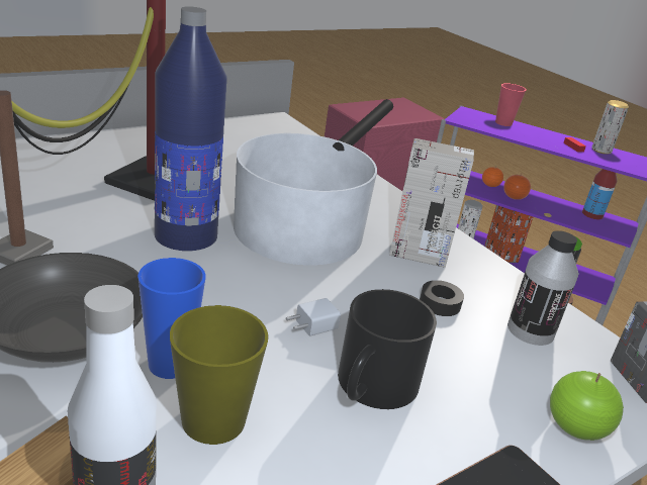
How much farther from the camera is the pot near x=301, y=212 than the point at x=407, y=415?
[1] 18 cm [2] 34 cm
1
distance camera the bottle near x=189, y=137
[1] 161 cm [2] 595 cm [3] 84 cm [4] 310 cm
3
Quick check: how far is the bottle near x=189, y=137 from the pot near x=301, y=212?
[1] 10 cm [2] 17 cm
2
